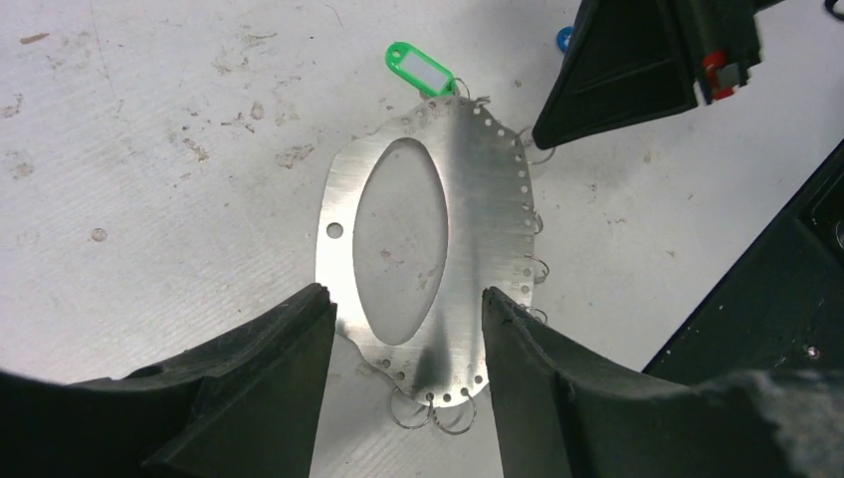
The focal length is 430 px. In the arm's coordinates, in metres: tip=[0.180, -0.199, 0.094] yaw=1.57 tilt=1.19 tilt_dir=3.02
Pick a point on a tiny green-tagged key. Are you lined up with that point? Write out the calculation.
Tiny green-tagged key: at (411, 64)
Going straight down, the gripper lands at: (366, 319)
Offset right in the picture: about 0.021 m
Offset up in the picture: about 0.160 m
Picture right, in the arm's axes = (cos(yaw), sin(yaw)) = (cos(1.57), sin(1.57)) = (0.001, 1.000)
Picture up, in the arm's axes = (-sin(yaw), cos(yaw)) = (-1.000, 0.001)
Move = offset right * picture right + offset up * picture up = 0.021 * (0.001, 1.000) + 0.160 * (-1.000, 0.001) = (-0.160, 0.021) m
New position = tip + move = (0.180, -0.199) + (-0.160, 0.021) = (0.020, -0.178) m
Length of the move = sqrt((-0.160)^2 + 0.021^2) = 0.161 m
Lined up (within 0.02 m)? 0.161 >= 0.02, so no
